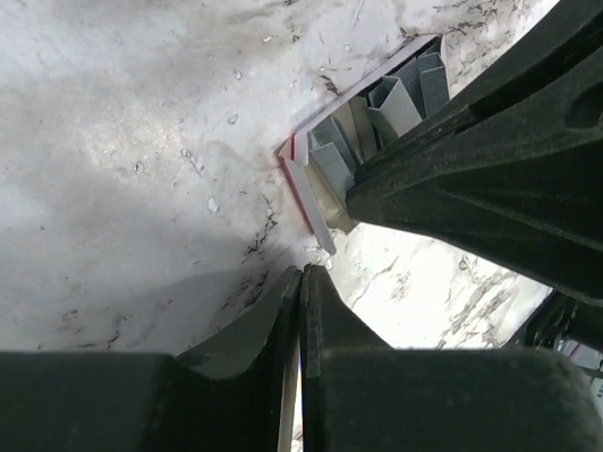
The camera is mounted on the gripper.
> Is the point at <540, 102> or the point at <311, 64> the nearer one?
The point at <540, 102>.
> Which is farther out, the point at <597, 219> or the point at <351, 135>?
The point at <351, 135>.
> Is the point at <172, 56> more than 4.8 centimetres from where the picture was taken? Return a boolean.
True
> Give the 3D distance separating the point at <351, 135> and the point at <540, 102>. A rough figure will do. Say it as you would aloud.
Seven centimetres.
> How far from the camera would you say the point at <589, 68> is? A rough figure will do. Say it as you would aloud.
Seven centimetres.
> In this picture, how far from the camera is the point at <286, 176>? A rough figure will do. Say it as you would aloud.
Fourteen centimetres.
